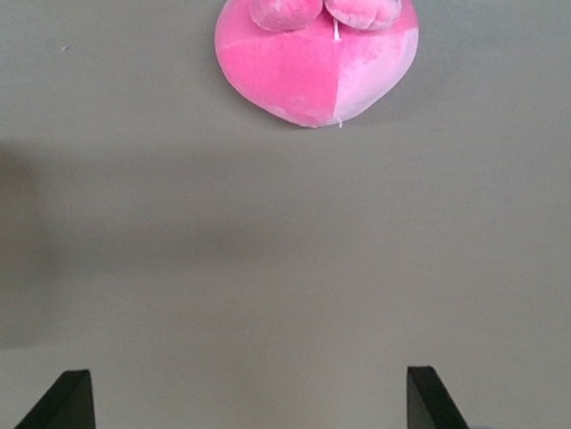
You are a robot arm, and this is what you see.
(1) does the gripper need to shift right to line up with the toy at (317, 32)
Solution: yes
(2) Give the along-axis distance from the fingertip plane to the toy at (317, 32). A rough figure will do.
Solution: 0.27 m ahead.
